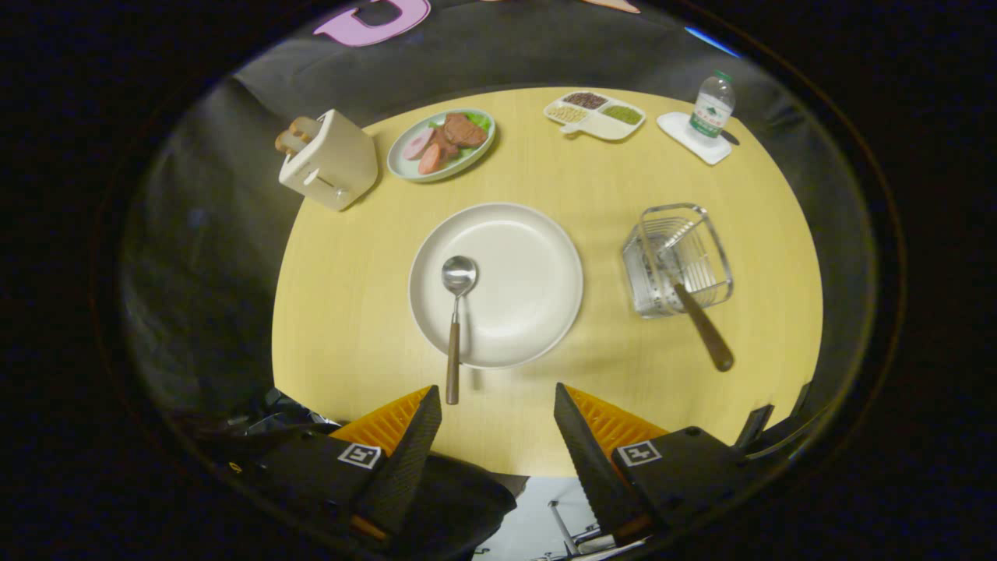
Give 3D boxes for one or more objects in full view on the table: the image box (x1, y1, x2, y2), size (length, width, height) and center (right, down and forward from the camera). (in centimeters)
white round plate: [409, 203, 583, 369]; [22.3, 20.5, 1.9]; [-0.9, 0.0, 29.8] cm

